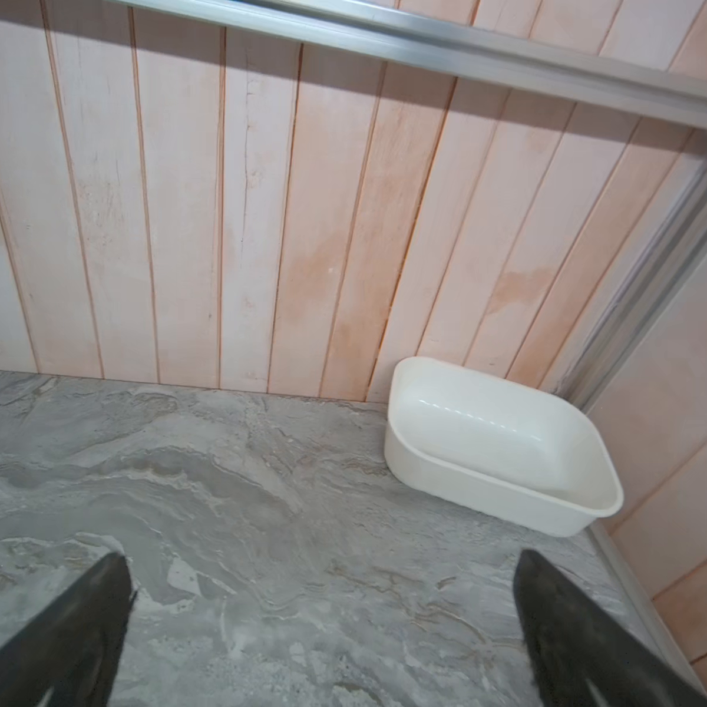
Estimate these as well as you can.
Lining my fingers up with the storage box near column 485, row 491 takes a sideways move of 0.166 meters right.
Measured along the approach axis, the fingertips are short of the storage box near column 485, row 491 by 0.247 meters.
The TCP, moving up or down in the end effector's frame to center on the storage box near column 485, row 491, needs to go 0.221 meters down.
